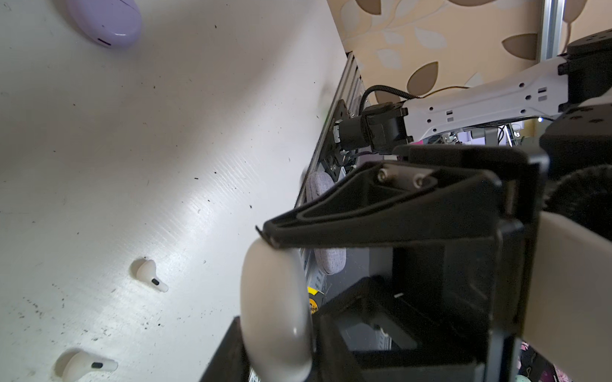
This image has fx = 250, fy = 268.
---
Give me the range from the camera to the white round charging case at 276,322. 7.2 cm
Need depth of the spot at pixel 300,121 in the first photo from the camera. 44.1 cm
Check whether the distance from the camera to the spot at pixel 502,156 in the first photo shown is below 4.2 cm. No
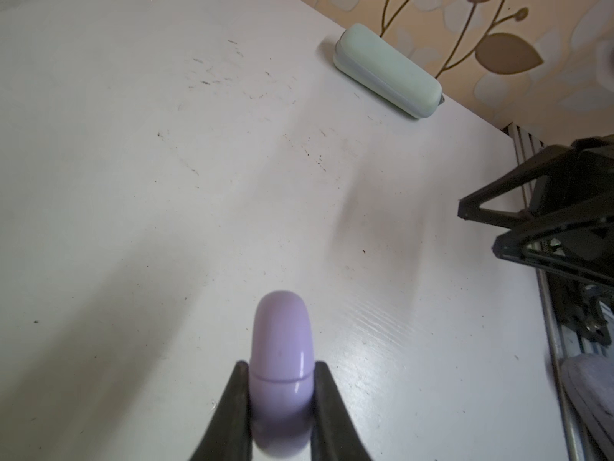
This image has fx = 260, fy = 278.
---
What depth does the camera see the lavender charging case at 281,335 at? 7.9 cm
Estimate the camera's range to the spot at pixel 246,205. 24.5 cm
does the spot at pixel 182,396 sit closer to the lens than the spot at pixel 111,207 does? Yes
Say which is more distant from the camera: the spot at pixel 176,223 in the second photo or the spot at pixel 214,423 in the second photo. The spot at pixel 176,223 in the second photo
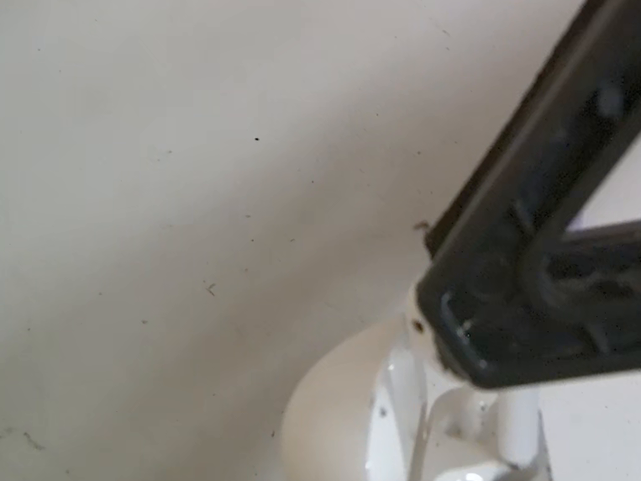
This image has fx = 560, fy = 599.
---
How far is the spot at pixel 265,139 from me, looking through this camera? 33.9 cm
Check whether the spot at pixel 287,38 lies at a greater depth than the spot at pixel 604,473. Yes
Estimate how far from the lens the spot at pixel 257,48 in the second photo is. 36.5 cm
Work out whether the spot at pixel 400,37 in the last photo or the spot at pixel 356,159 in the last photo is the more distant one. The spot at pixel 400,37 in the last photo
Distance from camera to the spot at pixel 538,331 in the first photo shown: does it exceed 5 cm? Yes
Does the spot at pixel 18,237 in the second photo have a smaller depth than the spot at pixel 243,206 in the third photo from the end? Yes
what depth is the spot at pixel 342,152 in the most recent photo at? 33.0 cm
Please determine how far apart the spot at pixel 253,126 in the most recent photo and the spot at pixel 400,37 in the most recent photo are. 12.1 cm
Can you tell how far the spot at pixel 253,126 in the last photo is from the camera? 34.6 cm
